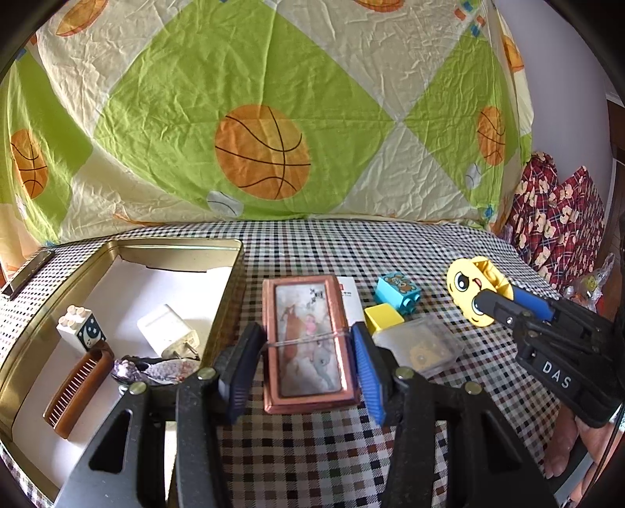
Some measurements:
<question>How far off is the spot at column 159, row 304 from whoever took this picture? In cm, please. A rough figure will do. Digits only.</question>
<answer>22</answer>
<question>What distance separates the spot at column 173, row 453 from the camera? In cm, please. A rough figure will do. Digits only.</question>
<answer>10</answer>
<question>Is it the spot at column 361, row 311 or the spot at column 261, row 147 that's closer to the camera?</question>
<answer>spot at column 361, row 311</answer>
